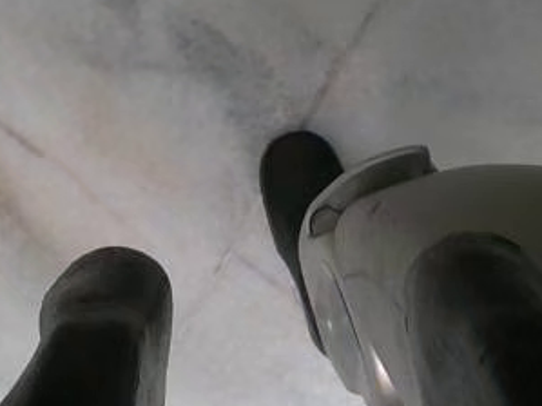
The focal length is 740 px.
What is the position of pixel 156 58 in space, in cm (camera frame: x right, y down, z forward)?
(-8.7, -10.9, 56.0)

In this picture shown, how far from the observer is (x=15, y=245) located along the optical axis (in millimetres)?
580

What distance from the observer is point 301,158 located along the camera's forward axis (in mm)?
557

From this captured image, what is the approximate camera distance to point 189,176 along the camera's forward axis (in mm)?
575

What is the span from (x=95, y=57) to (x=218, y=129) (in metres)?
0.108

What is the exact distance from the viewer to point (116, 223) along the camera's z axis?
1.901ft

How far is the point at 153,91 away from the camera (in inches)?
22.22

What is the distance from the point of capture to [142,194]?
1.891ft

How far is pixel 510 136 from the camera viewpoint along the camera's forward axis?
0.578 metres

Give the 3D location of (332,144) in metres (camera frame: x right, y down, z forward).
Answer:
(0.047, -0.045, 0.574)

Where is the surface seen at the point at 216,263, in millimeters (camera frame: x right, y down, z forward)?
(-44, 48, 586)

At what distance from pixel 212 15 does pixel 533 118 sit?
0.256 metres

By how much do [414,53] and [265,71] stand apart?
11.2 centimetres

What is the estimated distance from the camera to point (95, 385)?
2.69 inches

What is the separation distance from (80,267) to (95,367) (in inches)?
1.01

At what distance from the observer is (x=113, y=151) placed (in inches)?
22.46

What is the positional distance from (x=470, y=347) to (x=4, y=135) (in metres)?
0.541

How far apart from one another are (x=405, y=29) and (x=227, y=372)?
303mm
